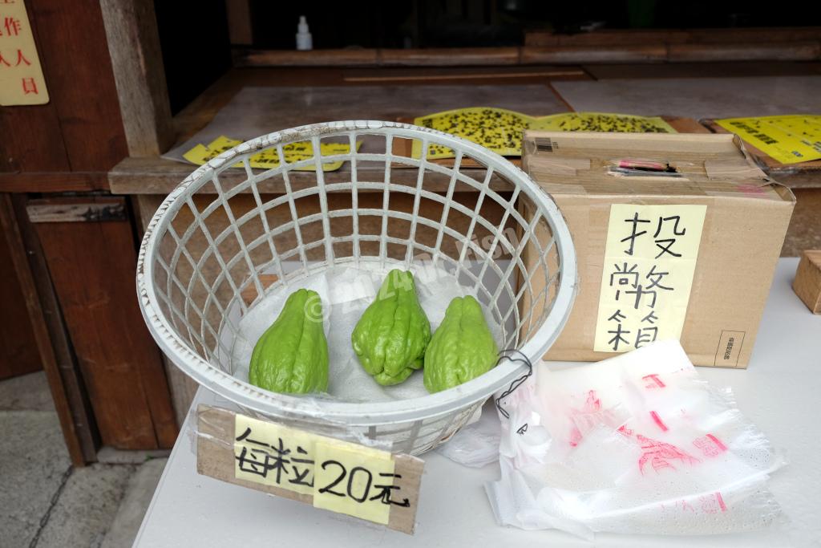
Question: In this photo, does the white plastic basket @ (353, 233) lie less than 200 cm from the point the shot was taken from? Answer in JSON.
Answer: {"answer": true}

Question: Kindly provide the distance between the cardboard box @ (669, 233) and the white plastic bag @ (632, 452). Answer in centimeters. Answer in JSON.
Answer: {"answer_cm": 21.8}

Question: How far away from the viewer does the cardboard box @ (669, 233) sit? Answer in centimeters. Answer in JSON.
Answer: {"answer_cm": 81.1}

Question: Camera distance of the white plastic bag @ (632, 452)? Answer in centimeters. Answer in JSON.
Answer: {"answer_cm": 75.2}

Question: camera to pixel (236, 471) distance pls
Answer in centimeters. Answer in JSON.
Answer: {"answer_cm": 67.9}

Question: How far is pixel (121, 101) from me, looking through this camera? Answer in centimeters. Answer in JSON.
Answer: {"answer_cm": 115.9}

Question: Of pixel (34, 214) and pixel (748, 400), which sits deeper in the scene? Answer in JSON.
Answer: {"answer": "pixel (34, 214)"}

